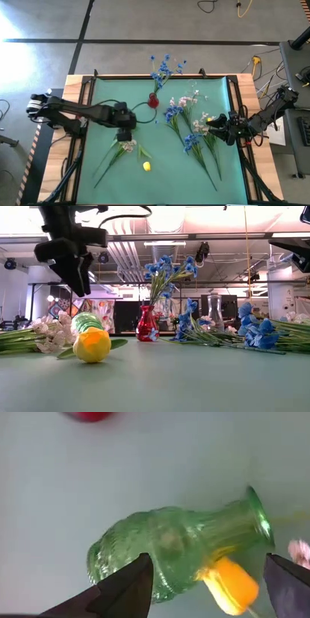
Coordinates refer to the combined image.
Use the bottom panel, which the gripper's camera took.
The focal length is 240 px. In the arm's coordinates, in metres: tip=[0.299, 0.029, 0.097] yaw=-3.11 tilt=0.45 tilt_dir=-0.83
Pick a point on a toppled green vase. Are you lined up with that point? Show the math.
Toppled green vase: at (179, 548)
Spot straight below the gripper: (230, 547)
Error right in the image ≈ -0.032 m
Error up in the image ≈ 0.001 m
Image right, in the arm's axes = (cos(yaw), sin(yaw)) = (cos(-3.11), sin(-3.11)) = (-1.000, -0.032)
Image up, in the arm's axes = (-sin(yaw), cos(yaw)) = (0.032, -1.000)
Move = error right × image right + error up × image up = -0.032 × (-1.000, -0.032) + 0.001 × (0.032, -1.000) = (0.032, 0.000) m
Target = tip + move = (0.299, 0.029) + (0.032, 0.000) = (0.331, 0.029) m
Length of the move = √(0.032² + 0.000²) = 0.032 m
Lined up (within 0.02 m)? 0.032 ≥ 0.02, so no
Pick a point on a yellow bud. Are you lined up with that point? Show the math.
Yellow bud: at (229, 586)
Spot straight below the gripper: (230, 547)
Error right in the image ≈ -0.002 m
Error up in the image ≈ -0.030 m
Image right, in the arm's axes = (cos(yaw), sin(yaw)) = (cos(-3.11), sin(-3.11)) = (-1.000, -0.032)
Image up, in the arm's axes = (-sin(yaw), cos(yaw)) = (0.032, -1.000)
Move = error right × image right + error up × image up = -0.002 × (-1.000, -0.032) + (-0.030) × (0.032, -1.000) = (0.001, 0.030) m
Target = tip + move = (0.299, 0.029) + (0.001, 0.030) = (0.300, 0.059) m
Length of the move = √(0.001² + 0.030²) = 0.030 m
Lined up (within 0.02 m)? 0.030 ≥ 0.02, so no
